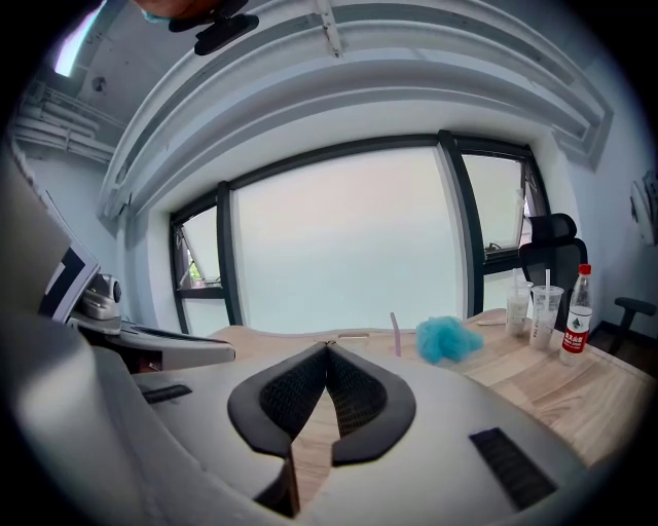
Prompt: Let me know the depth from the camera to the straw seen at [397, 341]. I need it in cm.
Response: roughly 44.5 cm

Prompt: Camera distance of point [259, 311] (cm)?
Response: roughly 107.5 cm

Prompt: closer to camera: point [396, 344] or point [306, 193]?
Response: point [396, 344]

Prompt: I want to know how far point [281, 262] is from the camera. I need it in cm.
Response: roughly 101.8 cm

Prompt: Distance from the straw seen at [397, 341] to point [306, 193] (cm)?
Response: roughly 95.5 cm

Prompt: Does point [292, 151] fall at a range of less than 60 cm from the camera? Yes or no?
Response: no

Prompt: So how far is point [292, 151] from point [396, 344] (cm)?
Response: roughly 116.3 cm

